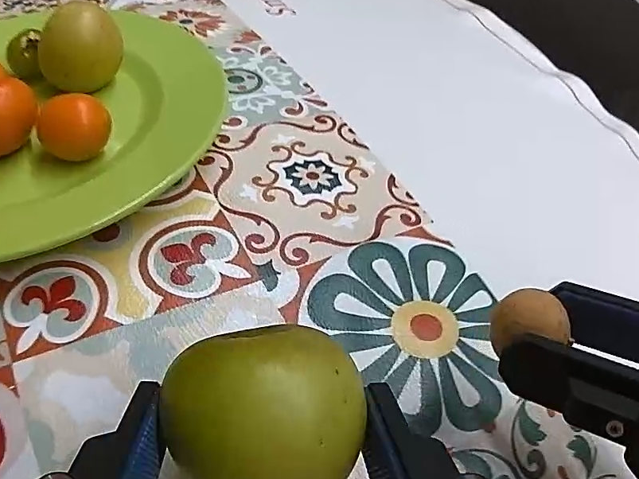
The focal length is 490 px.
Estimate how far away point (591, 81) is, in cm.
38.1
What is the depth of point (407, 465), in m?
0.085
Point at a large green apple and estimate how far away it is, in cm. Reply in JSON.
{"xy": [261, 409], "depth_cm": 9.5}
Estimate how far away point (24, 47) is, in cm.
23.3
